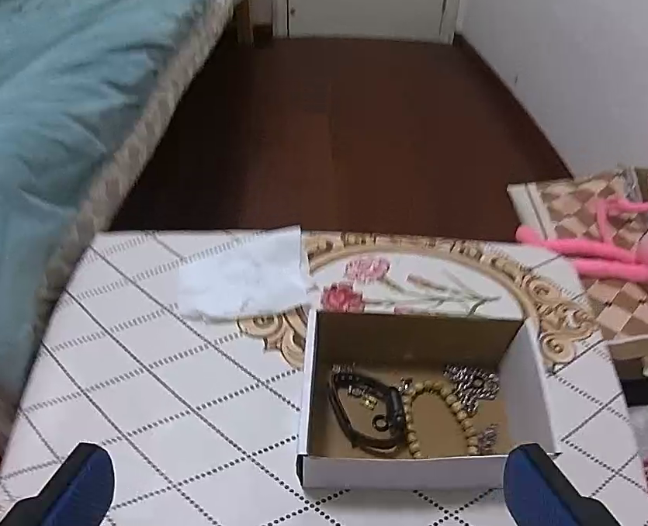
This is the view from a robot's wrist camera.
Pixel (371, 88) appears at a camera distance of 1.855 metres.
Pixel (646, 337) appears at a camera distance of 0.721 metres.
Pixel (595, 380) appears at a camera distance of 0.404 metres.
Pixel (402, 259) appears at a camera distance of 0.508 metres.
Pixel (69, 497) appears at a camera distance of 0.081 metres.
Pixel (186, 263) appears at a camera distance of 0.487 metres.
